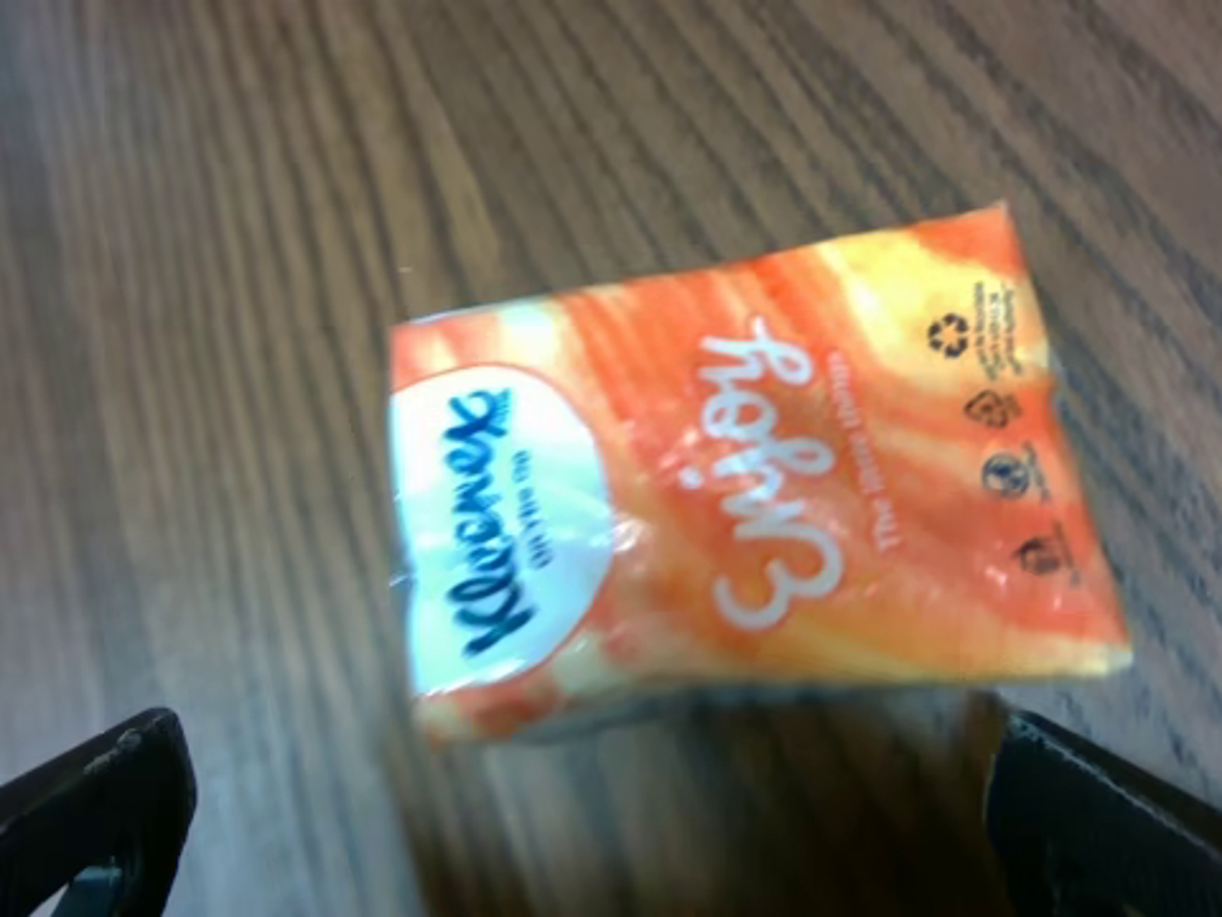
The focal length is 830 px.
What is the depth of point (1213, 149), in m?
0.115
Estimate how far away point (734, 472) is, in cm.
8.8
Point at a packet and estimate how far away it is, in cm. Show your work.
Position in the image: (737, 482)
Endpoints: (398, 509), (1062, 439)
Size in the image = √((1062 − 398)² + (509 − 439)²) = 668 px
True size ≈ 7.3 cm
Distance = focal length × true size ÷ size in the image = 830 × 7.3 ÷ 668 = 9.1 cm
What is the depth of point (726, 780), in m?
0.109
